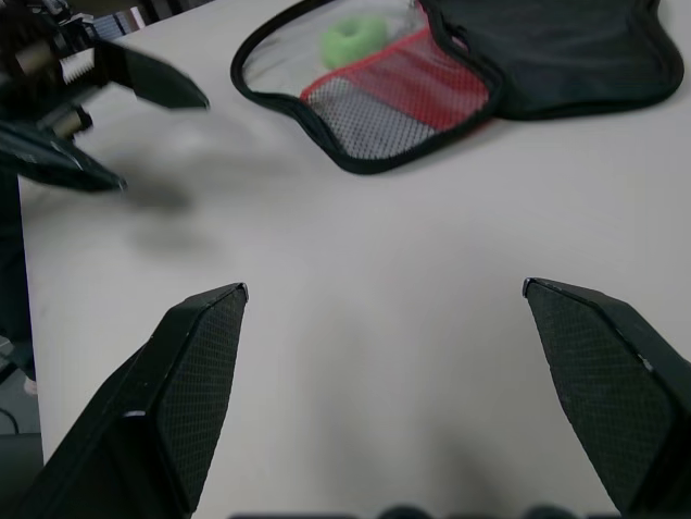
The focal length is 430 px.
### How much further from the lens than the surface at (680, 79) is the surface at (32, 210)? Give it in cm.
5.5

### How far is the surface at (288, 122) from me, looking through this camera? Give it in cm.
31.5

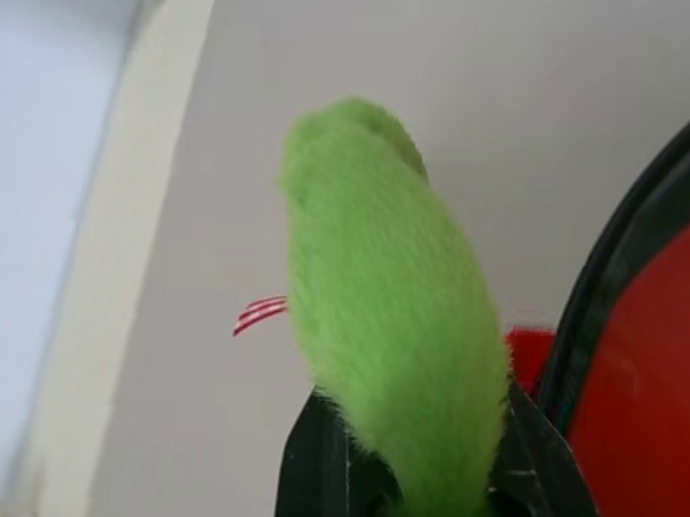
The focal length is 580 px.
### How far is the surface at (626, 202) from me, looking through this camera? Give it in cm.
11.7

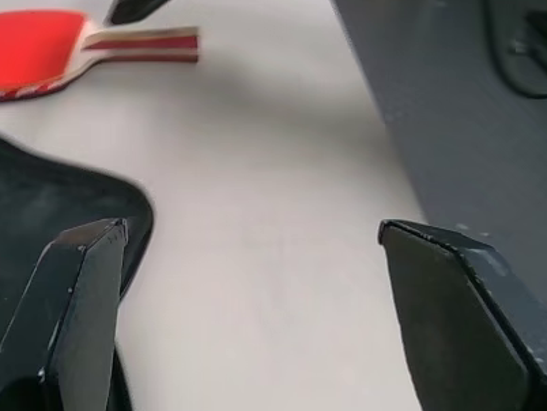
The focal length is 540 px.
### How far is the surface at (60, 377) from me, looking through this camera? Give it in cm.
5.9

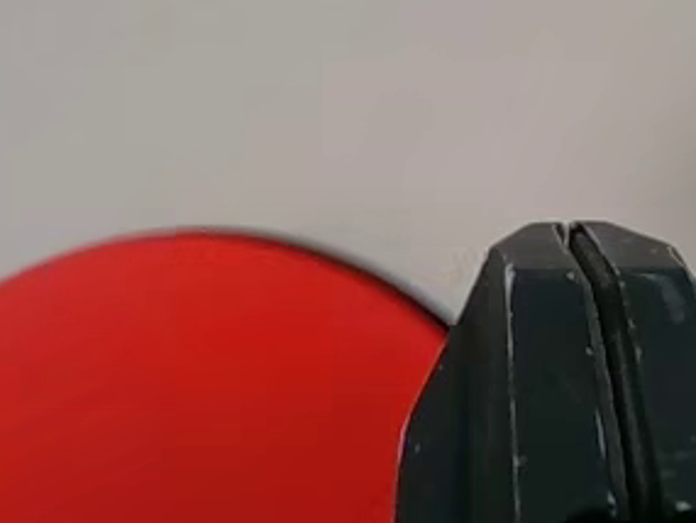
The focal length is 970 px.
### How far is the surface at (30, 279) from me, looking through this camera? Give it in cm.
28.2

